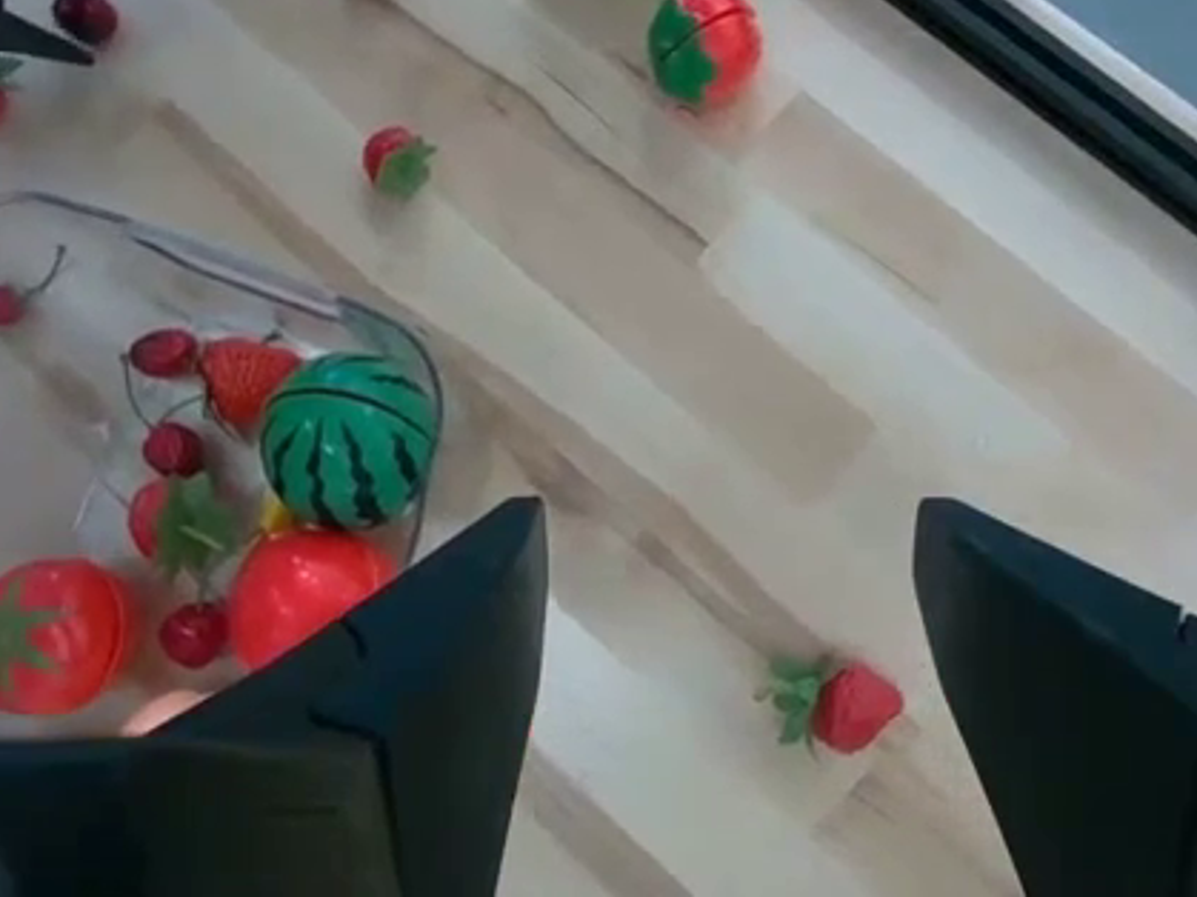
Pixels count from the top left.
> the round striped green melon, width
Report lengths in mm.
58 mm
